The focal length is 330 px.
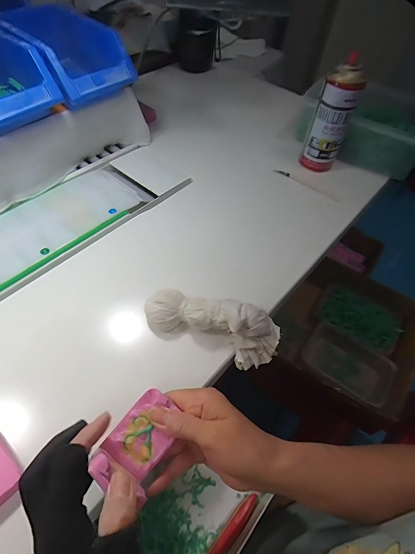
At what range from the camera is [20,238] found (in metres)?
0.455

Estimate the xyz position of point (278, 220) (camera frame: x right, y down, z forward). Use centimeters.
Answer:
(15.1, -12.0, 70.7)

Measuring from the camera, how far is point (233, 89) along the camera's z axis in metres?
0.763

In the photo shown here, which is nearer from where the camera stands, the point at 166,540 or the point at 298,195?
the point at 166,540

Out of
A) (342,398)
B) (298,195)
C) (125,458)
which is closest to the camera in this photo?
(125,458)

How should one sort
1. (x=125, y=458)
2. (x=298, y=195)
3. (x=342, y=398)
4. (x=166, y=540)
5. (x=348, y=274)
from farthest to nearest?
(x=348, y=274), (x=298, y=195), (x=342, y=398), (x=166, y=540), (x=125, y=458)

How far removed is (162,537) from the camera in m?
0.360

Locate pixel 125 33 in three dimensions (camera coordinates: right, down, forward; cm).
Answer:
(-21.9, -64.6, 87.9)

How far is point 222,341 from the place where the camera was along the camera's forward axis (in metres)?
0.399

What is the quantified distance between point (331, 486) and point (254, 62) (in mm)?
1157

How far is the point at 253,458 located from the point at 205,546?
19.4 cm

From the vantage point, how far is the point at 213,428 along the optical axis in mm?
264

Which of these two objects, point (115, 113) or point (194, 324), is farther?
point (115, 113)

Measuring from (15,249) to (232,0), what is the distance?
487 millimetres

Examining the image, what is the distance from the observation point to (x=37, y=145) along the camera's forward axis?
48.8 cm

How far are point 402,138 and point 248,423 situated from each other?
21.67 inches

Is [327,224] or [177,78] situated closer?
[327,224]

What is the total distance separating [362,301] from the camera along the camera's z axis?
2.365 ft

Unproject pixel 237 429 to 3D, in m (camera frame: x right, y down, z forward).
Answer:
(0.024, 0.123, 0.267)

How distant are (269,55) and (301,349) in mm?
947

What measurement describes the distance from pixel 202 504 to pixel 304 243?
52.2 centimetres

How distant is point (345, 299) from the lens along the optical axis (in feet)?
2.364

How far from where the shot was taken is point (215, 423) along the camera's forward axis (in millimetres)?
267
